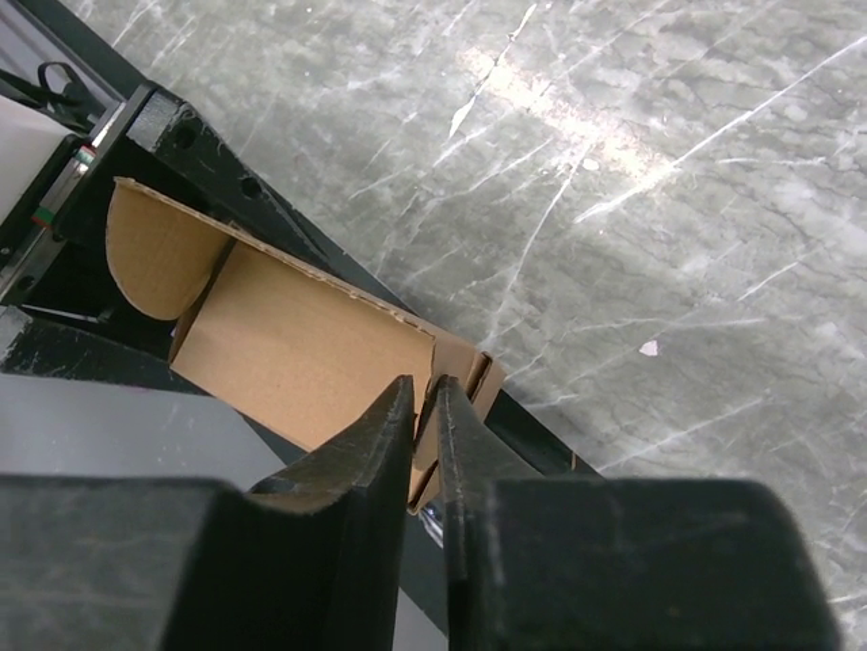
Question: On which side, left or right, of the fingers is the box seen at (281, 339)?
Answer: Measured against the claw, the box seen at (281, 339) lies left.

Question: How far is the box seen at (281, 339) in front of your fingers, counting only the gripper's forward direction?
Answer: Looking down the gripper's axis, the fingertips are behind the box seen at (281, 339) by 38 millimetres.

